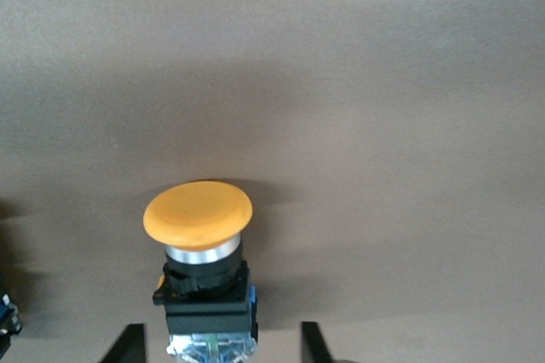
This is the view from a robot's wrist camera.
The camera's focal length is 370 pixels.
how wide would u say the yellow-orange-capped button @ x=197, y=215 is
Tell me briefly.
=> Looks like 1.5 inches.
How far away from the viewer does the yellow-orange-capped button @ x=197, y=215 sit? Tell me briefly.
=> Approximately 5.0 inches.
